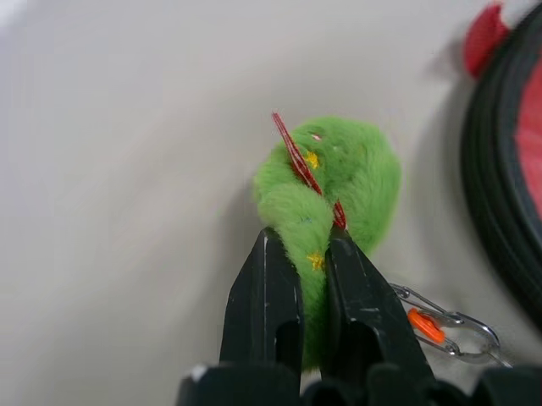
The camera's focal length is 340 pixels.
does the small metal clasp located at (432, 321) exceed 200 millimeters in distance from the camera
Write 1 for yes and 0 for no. 0
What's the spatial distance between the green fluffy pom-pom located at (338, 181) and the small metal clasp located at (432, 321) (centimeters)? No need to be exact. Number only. 5
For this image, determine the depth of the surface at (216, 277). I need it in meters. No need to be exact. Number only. 0.12
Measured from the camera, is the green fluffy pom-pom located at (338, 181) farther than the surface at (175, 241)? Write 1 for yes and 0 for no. 0
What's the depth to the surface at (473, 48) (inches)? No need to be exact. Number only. 5
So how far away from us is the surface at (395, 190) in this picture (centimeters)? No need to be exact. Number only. 11
